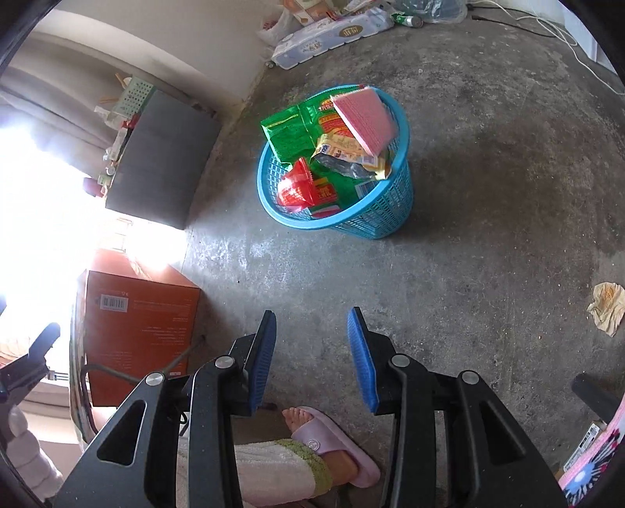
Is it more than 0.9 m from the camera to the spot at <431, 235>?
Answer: No.
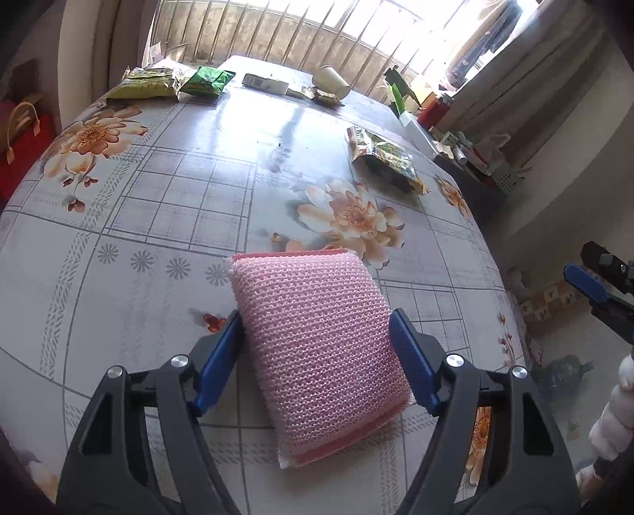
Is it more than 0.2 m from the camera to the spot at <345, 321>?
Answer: No.
